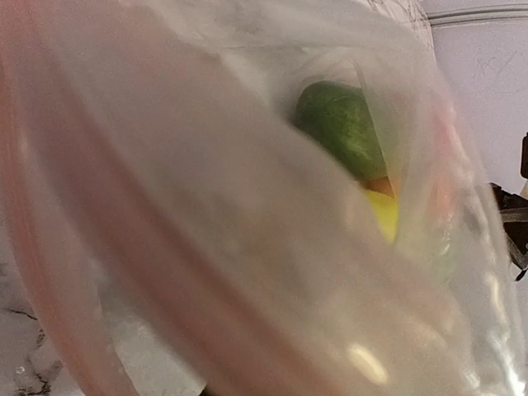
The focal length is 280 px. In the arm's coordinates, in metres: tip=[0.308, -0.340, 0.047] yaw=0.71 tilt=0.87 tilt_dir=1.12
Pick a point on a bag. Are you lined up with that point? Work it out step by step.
Bag: at (153, 156)
Going straight down, the gripper lands at: (205, 310)
Offset right in the picture ≈ -0.020 m
Offset up in the picture ≈ 0.071 m
Picture right, in the arm's axes = (cos(yaw), sin(yaw)) = (cos(0.71), sin(0.71)) = (0.758, 0.652)
Picture up, in the arm's axes = (-sin(yaw), cos(yaw)) = (-0.652, 0.758)
Move = offset right · picture right + offset up · picture up = -0.020 · (0.758, 0.652) + 0.071 · (-0.652, 0.758) = (-0.061, 0.041) m
New position = tip + move = (0.308, -0.340) + (-0.061, 0.041) = (0.247, -0.299) m
Length of the move = √((-0.061)² + 0.041²) = 0.073 m
Lined up (within 0.02 m)? 0.073 ≥ 0.02, so no
